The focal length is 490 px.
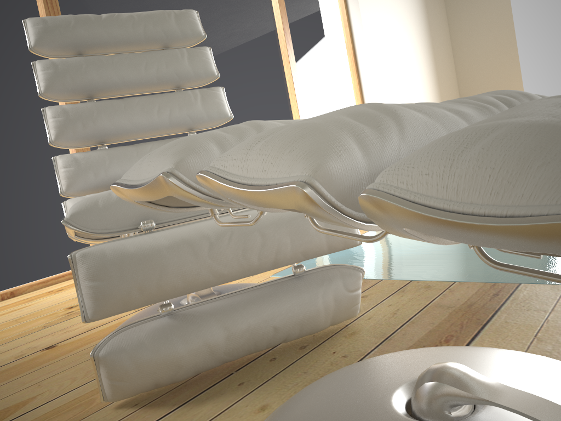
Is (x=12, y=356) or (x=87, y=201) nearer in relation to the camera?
(x=87, y=201)

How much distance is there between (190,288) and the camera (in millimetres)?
871

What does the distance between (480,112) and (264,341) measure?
64cm

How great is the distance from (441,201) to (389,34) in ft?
16.4

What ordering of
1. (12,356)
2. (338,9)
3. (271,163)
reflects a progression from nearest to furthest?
1. (271,163)
2. (12,356)
3. (338,9)

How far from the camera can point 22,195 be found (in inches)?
90.6

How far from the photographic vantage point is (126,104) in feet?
4.84

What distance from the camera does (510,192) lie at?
0.22m

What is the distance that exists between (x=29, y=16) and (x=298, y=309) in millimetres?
2217

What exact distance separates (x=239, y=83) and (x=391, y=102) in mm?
1921

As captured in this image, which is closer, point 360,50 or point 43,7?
point 43,7

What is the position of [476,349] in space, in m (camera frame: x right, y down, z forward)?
(0.30, 0.24, 0.75)

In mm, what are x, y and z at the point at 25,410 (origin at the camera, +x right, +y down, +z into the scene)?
(-499, 420, 951)

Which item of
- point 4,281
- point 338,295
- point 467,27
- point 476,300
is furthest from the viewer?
point 467,27

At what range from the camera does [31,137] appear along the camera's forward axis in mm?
2353

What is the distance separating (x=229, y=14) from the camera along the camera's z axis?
3.43m

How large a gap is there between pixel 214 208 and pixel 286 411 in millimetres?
375

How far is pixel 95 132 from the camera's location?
1.43 meters

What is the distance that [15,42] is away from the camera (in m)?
2.34

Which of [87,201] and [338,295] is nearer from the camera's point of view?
[87,201]

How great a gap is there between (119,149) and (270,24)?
2643 millimetres

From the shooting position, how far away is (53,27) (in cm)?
149

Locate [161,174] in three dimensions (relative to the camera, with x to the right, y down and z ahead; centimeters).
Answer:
(-10, -2, 42)
